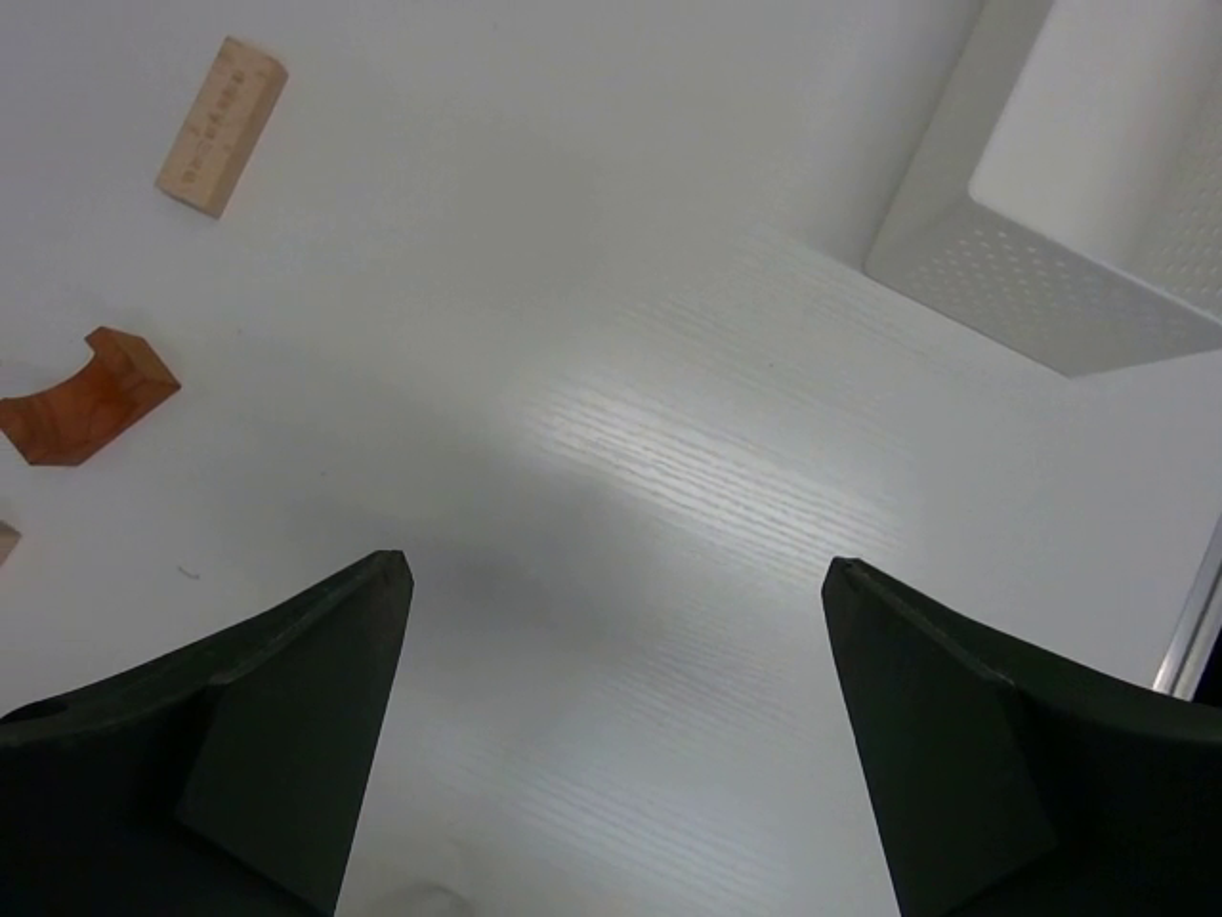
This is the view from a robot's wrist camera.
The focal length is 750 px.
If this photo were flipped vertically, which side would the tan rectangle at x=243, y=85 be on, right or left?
left
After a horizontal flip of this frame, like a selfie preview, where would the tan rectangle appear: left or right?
right
